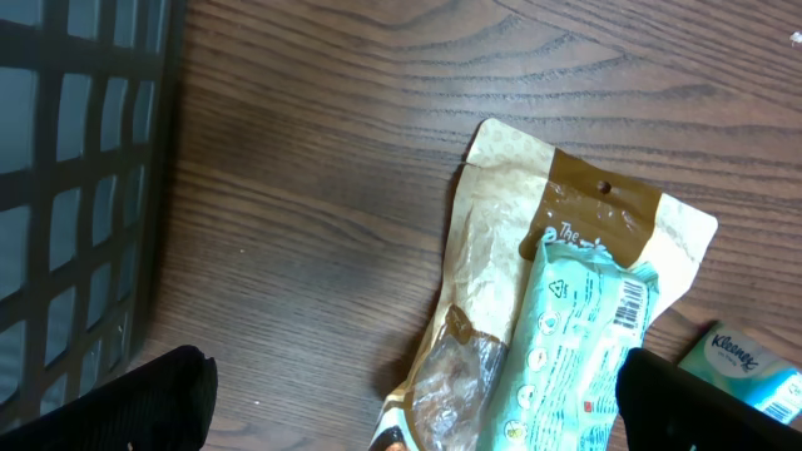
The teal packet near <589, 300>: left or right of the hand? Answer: Right.
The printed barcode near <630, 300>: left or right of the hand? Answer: Right.
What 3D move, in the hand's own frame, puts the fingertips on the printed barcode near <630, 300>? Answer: Right 121 mm, down 57 mm, forward 105 mm.
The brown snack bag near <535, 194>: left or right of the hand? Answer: Right.
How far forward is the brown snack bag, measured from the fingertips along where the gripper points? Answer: 130 mm.
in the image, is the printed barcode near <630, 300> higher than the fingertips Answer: Yes.
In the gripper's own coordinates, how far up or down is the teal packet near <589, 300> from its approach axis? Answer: Down 52 mm.
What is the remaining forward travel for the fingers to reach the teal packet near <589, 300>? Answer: 98 mm.
